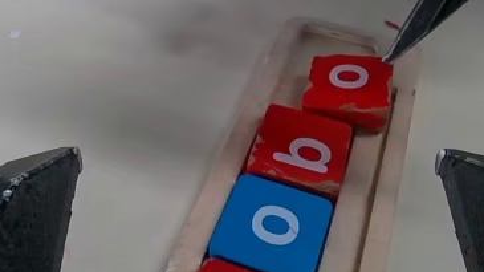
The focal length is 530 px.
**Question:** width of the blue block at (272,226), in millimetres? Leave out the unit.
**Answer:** 31

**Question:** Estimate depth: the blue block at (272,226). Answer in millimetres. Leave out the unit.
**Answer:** 155

